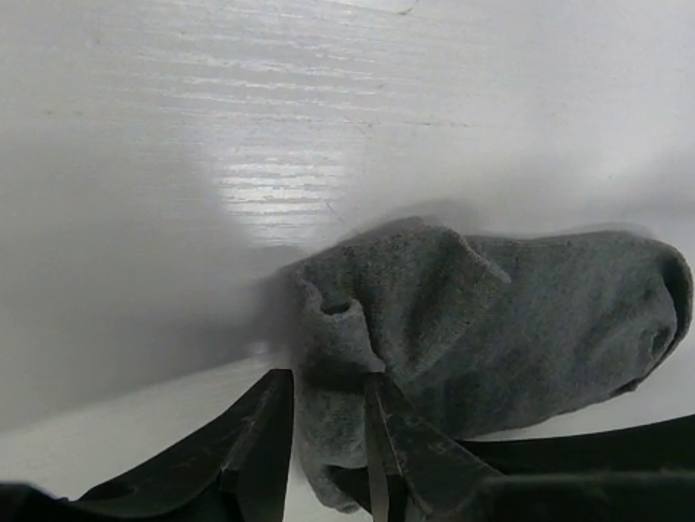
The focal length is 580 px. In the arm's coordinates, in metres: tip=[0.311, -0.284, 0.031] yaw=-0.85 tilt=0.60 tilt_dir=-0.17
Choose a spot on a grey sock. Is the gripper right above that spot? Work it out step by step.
Grey sock: pixel (500, 333)
Where the gripper would land: (307, 357)
Gap right in the image: about 0.074 m
Gap up in the image: about -0.016 m (measured in the arm's xy plane; from this camera angle, the point appears above the landing spot)
Image right, in the arm's axes = (cos(yaw), sin(yaw)) = (cos(-0.85), sin(-0.85)) = (0.660, -0.751)
Image up, in the arm's axes = (-sin(yaw), cos(yaw)) = (0.751, 0.660)
Move = gap right * image right + gap up * image up = 0.074 * (0.660, -0.751) + (-0.016) * (0.751, 0.660) = (0.037, -0.066) m
New position = tip + move = (0.311, -0.284) + (0.037, -0.066) = (0.348, -0.350) m
Distance to move = sqrt(0.037^2 + (-0.066)^2) = 0.076 m
Lined up (within 0.02 m)? 0.076 >= 0.02, so no
